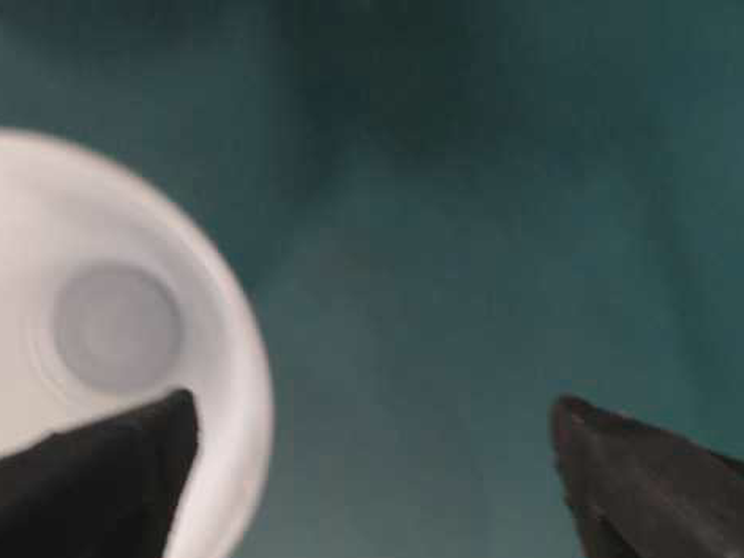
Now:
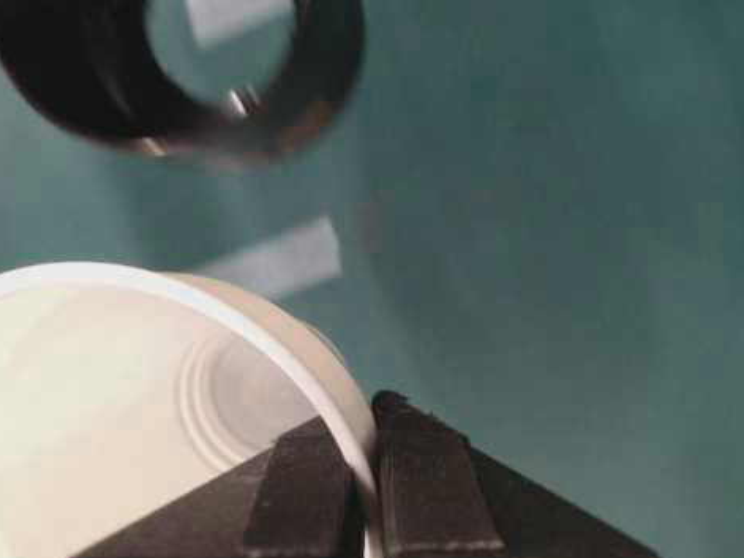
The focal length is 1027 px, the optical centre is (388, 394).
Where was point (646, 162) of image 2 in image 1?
[590, 236]
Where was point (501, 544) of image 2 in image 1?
on the gripper
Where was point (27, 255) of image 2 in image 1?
out of view
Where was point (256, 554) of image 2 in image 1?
on the gripper
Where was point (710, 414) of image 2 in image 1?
out of view
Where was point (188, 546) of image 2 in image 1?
on the gripper
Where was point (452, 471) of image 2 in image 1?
on the gripper
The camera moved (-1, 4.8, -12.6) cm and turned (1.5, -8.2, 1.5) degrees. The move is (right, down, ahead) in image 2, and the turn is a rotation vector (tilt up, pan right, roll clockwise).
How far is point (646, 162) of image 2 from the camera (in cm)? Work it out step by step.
Match in image 1: (590, 236)
Lens distortion: small
With the camera's turn undone = (590, 236) rotated by (-1.5, 8.2, -1.5) degrees = (743, 250)
Shift in x = 743 - 646 = 97 px
Pixels from centre = 743 - 388 = 355 px
Depth = (focal length * move right - pixels from centre * move ahead) / shift = (1027 * (-1) - 355 * (-12.6)) / 97 = (-1027 - (-4473)) / 97 = 3446 / 97 = 35.5 cm
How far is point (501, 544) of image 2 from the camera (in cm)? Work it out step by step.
Match in image 1: it moves with the camera, so can't triangulate
Estimated depth ≈ 9.1 cm
